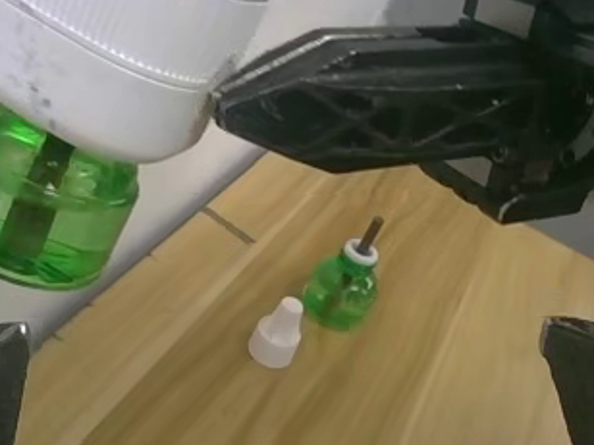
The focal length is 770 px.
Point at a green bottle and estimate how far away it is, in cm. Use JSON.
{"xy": [340, 291], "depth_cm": 47.6}
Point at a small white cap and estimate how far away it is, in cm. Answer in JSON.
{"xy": [276, 336], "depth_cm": 44.3}
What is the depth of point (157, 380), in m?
0.42
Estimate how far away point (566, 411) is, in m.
0.10
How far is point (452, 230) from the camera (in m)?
0.62
